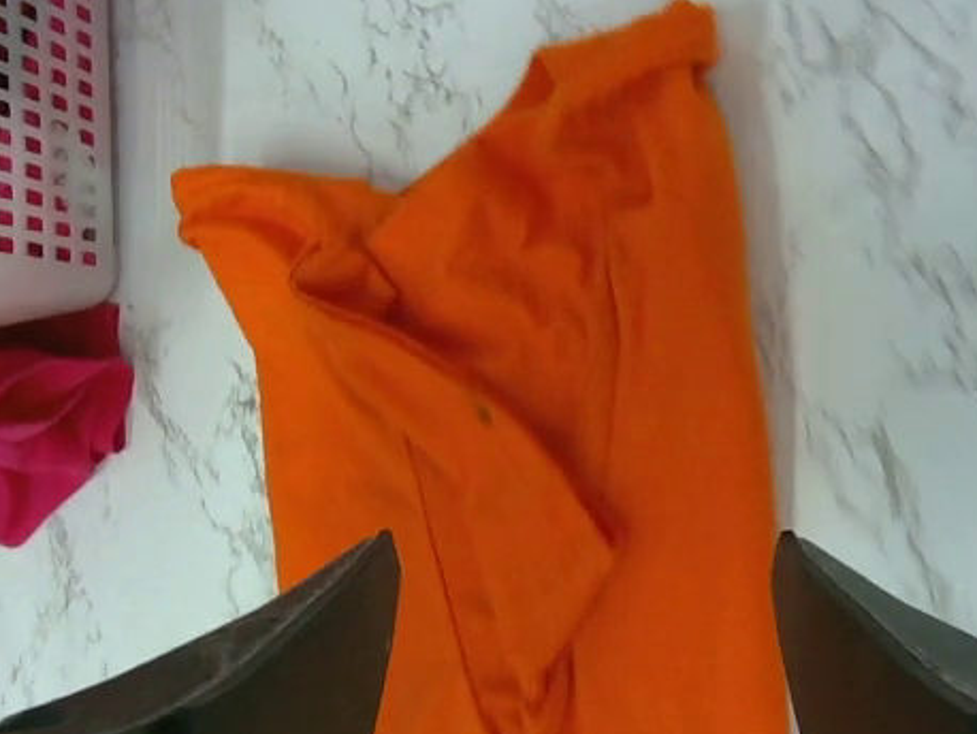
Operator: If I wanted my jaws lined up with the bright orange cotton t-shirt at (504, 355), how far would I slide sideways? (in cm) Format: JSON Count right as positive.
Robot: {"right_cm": -2.7}
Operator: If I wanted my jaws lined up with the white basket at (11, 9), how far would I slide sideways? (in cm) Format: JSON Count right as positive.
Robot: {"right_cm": -22.2}
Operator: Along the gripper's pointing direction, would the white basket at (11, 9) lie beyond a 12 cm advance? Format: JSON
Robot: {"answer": true}
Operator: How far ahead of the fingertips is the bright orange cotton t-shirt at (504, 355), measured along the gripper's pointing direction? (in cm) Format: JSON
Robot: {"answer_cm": 12.0}
